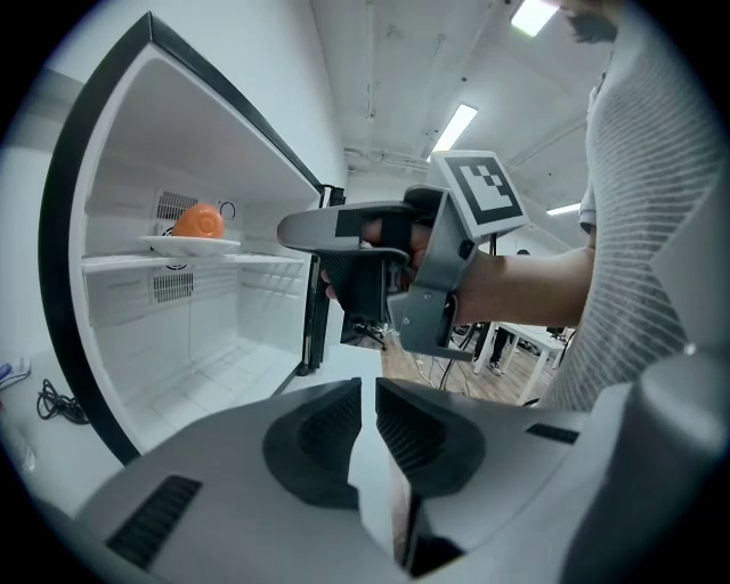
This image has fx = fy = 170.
Say how far the spot at [346, 131] is from the spot at [224, 270]. Measure in m. 3.084 meters
Let me know the depth of the spot at [424, 208]. Measure in m. 0.117 meters
Which is further off, the spot at [346, 131] or the spot at [354, 176]? the spot at [354, 176]
Looking at this photo, what's the depth of the spot at [509, 189], in m? 0.110 meters
What's the depth of the spot at [398, 314] in this frame, in m? 0.133 meters
Along the viewing direction, how far away is the spot at [224, 270], in m? 0.350 meters
